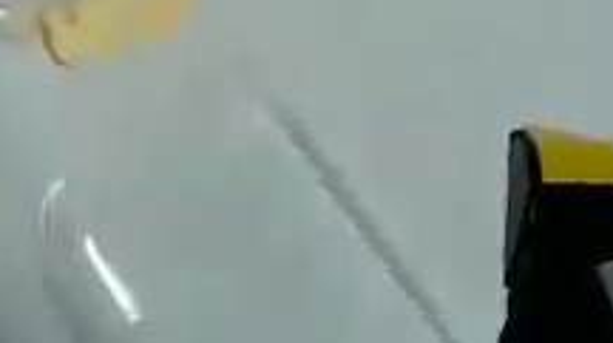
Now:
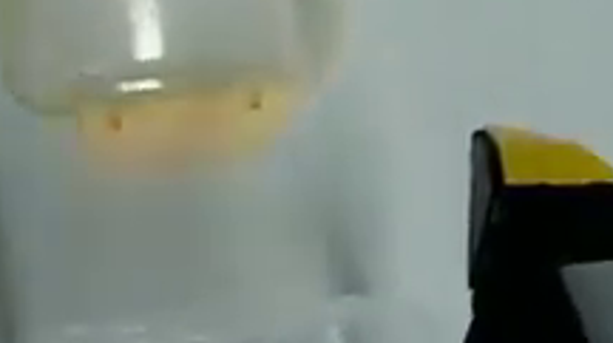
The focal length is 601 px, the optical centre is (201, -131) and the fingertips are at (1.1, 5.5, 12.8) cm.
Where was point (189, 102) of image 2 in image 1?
out of view
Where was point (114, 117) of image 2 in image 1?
[71, 15]
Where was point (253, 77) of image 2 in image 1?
out of view
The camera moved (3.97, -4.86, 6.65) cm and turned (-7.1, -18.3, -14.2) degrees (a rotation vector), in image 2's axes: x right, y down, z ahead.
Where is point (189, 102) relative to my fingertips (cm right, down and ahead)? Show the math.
Match in image 1: out of view, so can't triangulate
Depth by eye ≈ 17.3 cm
Right of the camera ≈ -0.4 cm
Down from the camera ≈ 7.1 cm
Offset = (right, down, depth) − fingertips = (-0.4, 7.1, 17.3) − (1.1, 5.5, 12.8) = (-1.5, 1.6, 4.5) cm
If I closed now, would that point be between the fingertips? no
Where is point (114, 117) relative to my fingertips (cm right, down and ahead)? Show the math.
Match in image 1: (71, 15)
Lens distortion: noticeable, but triangulation still works here
Without the rotation = (71, 15) rotated by (7.1, 18.3, 14.2) degrees = (243, -76)
Shift in y = -76 − 117 = -193 px
Pixels from centre = -76 − (-131) = 55 px
Depth = (focal length × move down − pixels from centre × move ahead) ÷ shift = (601 × (-4.86) − 55 × 6.65) ÷ (-193) = (-2920.86 − 365.75) ÷ (-193) = -3286.61 ÷ (-193) = 17.0 cm
Right of the camera ≈ -2.6 cm
Down from the camera ≈ 7.5 cm
Offset = (right, down, depth) − fingertips = (-2.6, 7.5, 17.0) − (1.1, 5.5, 12.8) = (-3.7, 2.0, 4.2) cm
If I closed now, would that point be between the fingertips? no
